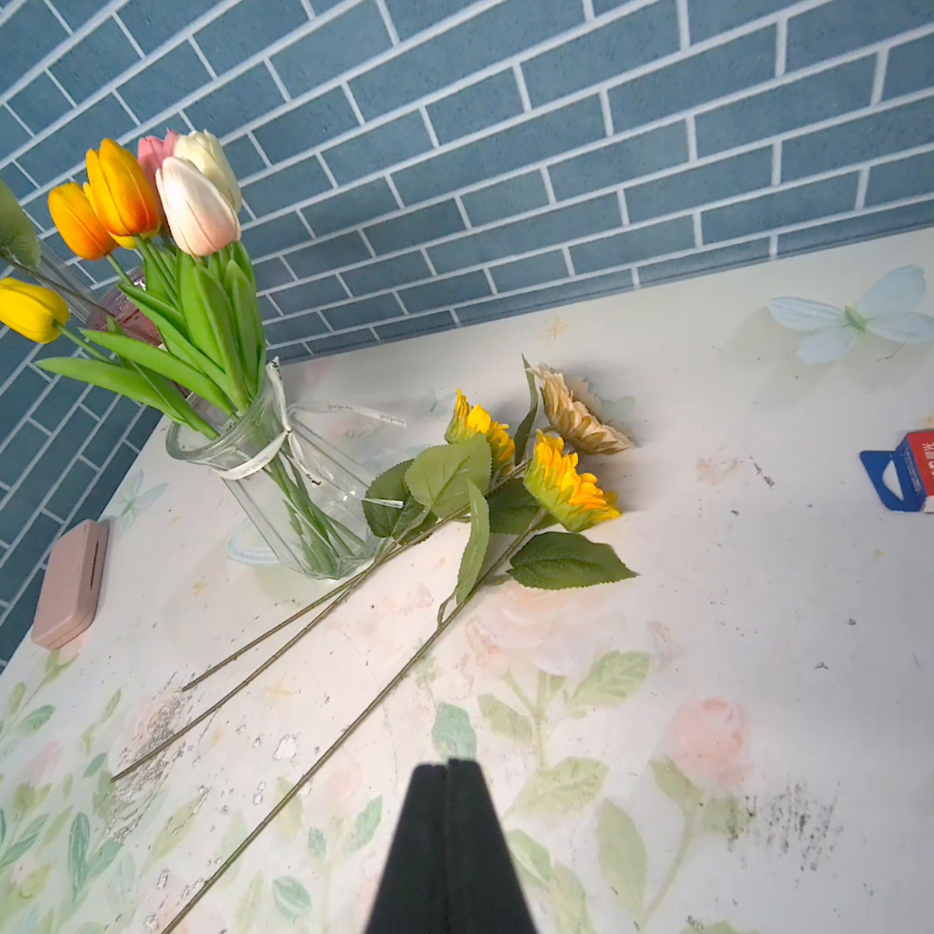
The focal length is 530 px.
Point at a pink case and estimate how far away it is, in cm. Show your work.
Position in the image: (76, 559)
Opposite edges: (57, 647), (88, 520)
Apparent size = sqrt((88 - 57)^2 + (647 - 520)^2) = 131 px
Real size ≈ 15.6 cm
Depth = focal length * real size / apparent size = 530 * 15.6 / 131 = 63.1 cm
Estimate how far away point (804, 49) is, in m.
0.385
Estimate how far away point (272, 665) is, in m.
0.478
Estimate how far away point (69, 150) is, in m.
0.607
